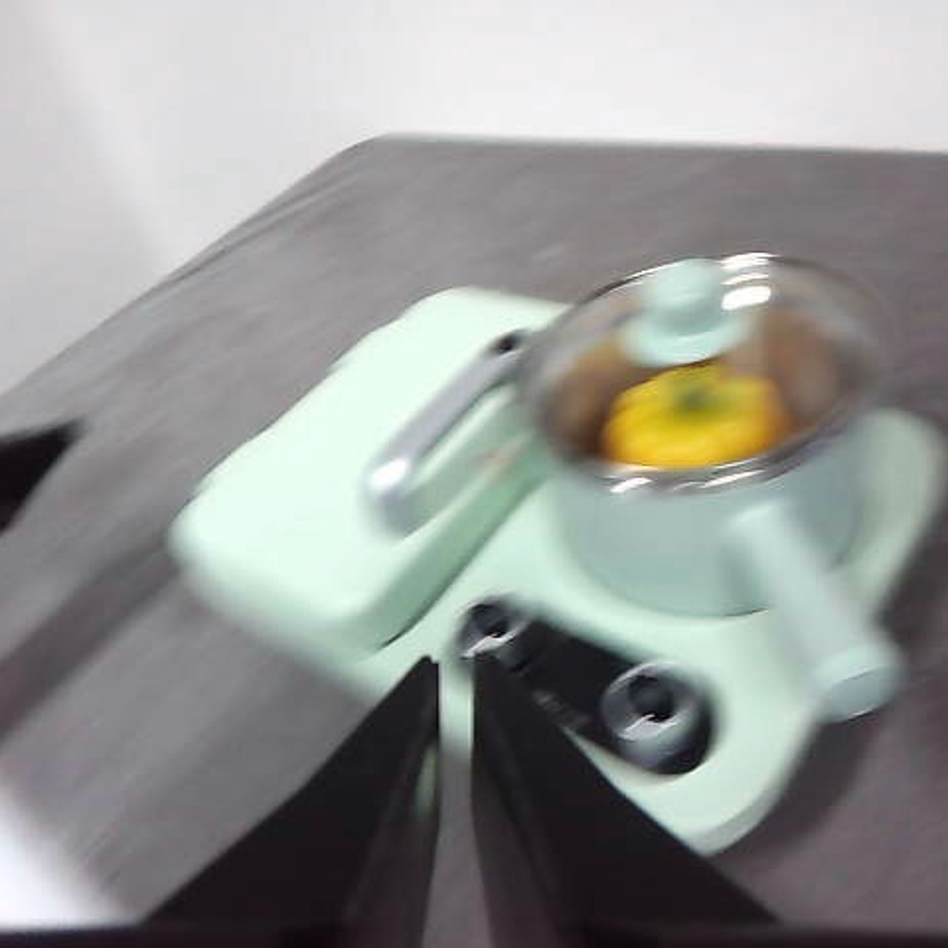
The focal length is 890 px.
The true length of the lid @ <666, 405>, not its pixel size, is 15cm.
